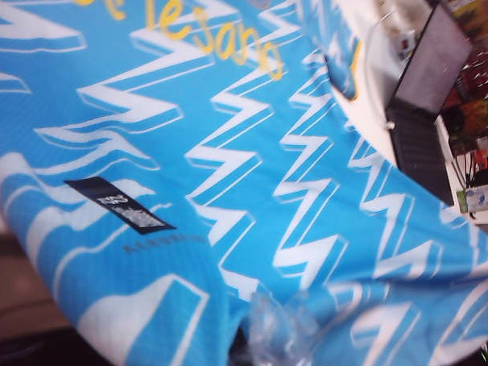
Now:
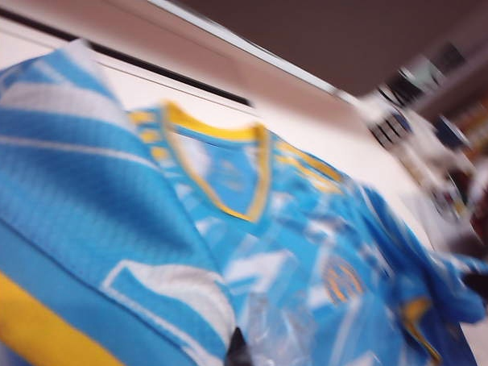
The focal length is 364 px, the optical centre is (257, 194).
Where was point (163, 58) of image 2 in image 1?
out of view
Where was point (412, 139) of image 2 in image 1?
out of view
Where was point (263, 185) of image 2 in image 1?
out of view
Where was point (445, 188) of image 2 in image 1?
[406, 31]
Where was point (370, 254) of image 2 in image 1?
[297, 5]
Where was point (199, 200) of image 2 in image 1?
out of view
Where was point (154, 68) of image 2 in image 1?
out of view
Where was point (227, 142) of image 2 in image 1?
out of view
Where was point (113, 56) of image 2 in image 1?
out of view
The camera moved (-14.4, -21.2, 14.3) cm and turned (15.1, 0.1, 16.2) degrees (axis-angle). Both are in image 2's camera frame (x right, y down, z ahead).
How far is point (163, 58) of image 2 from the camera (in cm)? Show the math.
Match in image 1: out of view, so can't triangulate
Estimated depth ≈ 40.7 cm
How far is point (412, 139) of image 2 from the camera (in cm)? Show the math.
Match in image 1: out of view, so can't triangulate
Estimated depth ≈ 79.6 cm
